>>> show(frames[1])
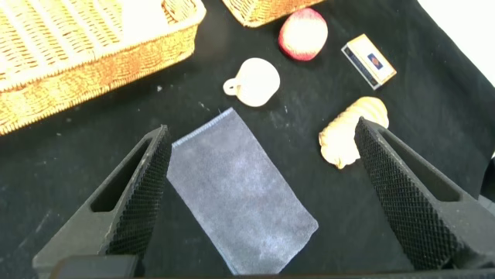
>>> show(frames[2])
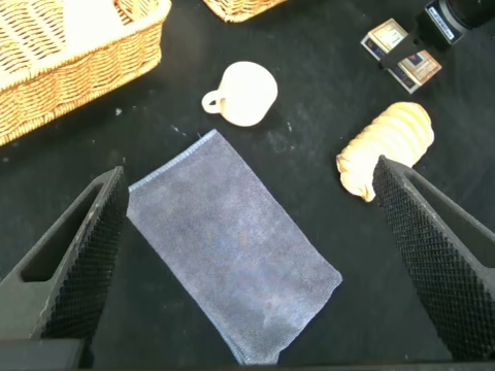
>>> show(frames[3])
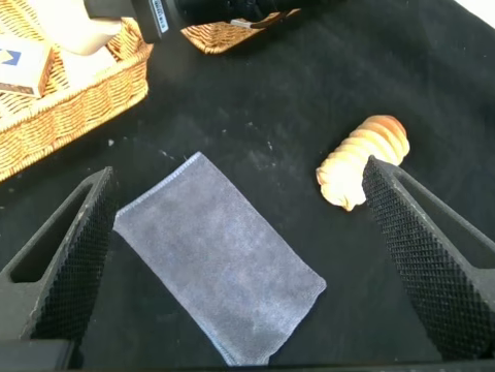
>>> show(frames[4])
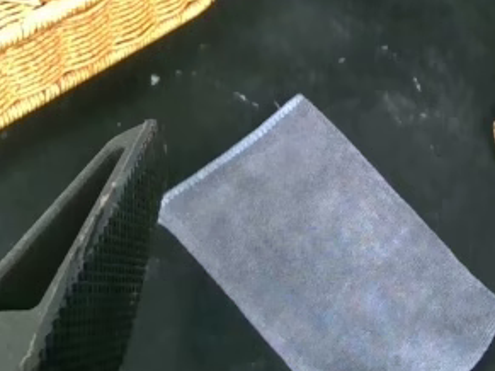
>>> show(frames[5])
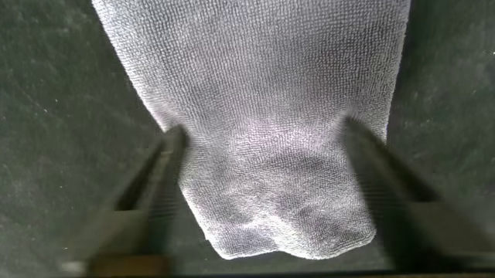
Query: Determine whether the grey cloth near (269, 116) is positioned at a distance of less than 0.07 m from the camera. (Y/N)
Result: N.
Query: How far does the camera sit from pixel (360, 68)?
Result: 0.101 m.
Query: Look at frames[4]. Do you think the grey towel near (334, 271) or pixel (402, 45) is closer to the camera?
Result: The grey towel near (334, 271).
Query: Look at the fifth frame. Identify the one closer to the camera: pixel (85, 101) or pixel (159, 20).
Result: Pixel (159, 20).
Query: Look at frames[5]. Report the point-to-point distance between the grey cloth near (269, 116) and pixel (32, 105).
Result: 0.118 m.
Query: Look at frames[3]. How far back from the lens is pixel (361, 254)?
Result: 0.356 m.
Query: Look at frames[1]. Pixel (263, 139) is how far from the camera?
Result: 0.329 m.
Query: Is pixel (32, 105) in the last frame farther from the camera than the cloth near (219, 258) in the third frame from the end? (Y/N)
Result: N.
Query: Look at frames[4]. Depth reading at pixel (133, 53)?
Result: 0.354 m.
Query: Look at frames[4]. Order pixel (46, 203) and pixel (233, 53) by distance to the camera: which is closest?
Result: Pixel (46, 203).
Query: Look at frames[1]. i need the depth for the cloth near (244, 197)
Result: 0.281 m.
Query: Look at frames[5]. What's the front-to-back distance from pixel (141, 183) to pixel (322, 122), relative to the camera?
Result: 0.029 m.
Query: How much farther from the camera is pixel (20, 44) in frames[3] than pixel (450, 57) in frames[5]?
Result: 0.194 m.
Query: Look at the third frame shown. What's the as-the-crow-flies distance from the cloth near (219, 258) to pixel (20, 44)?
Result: 0.288 m.
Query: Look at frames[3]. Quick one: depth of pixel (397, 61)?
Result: 0.534 m.
